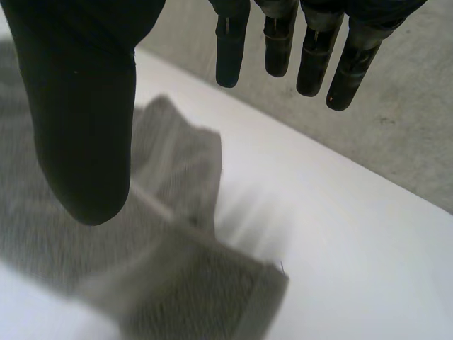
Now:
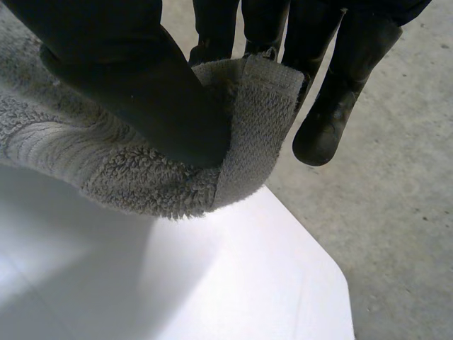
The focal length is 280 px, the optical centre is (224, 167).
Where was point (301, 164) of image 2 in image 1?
[371, 119]
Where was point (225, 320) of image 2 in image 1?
[370, 310]
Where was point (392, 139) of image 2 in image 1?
out of view
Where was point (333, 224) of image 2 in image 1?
[428, 170]
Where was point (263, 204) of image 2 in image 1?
[345, 173]
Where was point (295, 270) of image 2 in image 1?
[409, 232]
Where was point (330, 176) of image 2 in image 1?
[409, 119]
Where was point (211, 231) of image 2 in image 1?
[313, 220]
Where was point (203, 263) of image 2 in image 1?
[322, 256]
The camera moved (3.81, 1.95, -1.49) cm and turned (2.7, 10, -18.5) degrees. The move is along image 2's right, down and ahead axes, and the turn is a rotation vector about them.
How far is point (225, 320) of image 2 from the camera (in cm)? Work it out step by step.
In image 1: (370, 310)
Lens distortion: small
Without the rotation = (370, 310) rotated by (-2.7, -10, 18.5) degrees = (265, 349)
Shift in x = 265 - 225 = 40 px
Pixels from centre = 265 - 224 = 41 px
Depth = (focal length * move right - pixels from centre * move ahead) / shift = (280 * 3.81 - 41 * (-1.49)) / 40 = (1066.8 - (-61.09)) / 40 = 1127.89 / 40 = 28.2 cm
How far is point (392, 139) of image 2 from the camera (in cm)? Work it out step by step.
In image 1: out of view, so can't triangulate
Estimated depth ≈ 57.4 cm
